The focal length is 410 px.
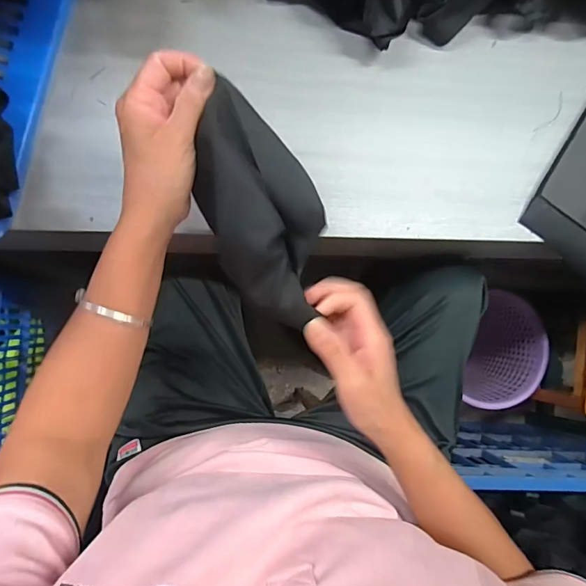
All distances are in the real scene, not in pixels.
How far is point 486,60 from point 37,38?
19.37 inches

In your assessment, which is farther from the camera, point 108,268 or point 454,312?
point 454,312

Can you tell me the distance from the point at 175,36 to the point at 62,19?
10.9 centimetres

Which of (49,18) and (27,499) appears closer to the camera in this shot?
(27,499)

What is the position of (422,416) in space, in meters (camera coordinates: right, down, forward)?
(0.163, 0.155, 0.513)

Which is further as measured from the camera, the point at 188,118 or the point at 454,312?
the point at 454,312

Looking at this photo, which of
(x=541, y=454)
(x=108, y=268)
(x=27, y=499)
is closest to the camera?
(x=27, y=499)

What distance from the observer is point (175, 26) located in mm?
450

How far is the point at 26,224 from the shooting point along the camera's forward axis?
15.92 inches

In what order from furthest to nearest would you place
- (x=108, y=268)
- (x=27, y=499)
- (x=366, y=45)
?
1. (x=366, y=45)
2. (x=108, y=268)
3. (x=27, y=499)

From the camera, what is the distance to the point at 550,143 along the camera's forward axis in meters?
0.498

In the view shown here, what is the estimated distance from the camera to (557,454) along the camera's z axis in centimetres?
91.4

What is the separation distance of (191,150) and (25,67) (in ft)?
0.793

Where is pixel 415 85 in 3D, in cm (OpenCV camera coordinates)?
(14.2, -23.9, 47.8)

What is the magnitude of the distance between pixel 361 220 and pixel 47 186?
0.329 meters

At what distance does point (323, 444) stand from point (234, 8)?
1.613 ft

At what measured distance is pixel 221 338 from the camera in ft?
1.812

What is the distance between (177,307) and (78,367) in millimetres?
208

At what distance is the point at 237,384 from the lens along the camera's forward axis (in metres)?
0.549

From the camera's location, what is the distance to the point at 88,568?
223mm

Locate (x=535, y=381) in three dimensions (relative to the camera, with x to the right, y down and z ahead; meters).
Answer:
(0.559, 0.205, 0.943)

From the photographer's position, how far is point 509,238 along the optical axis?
0.480m

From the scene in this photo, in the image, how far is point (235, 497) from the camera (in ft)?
1.011
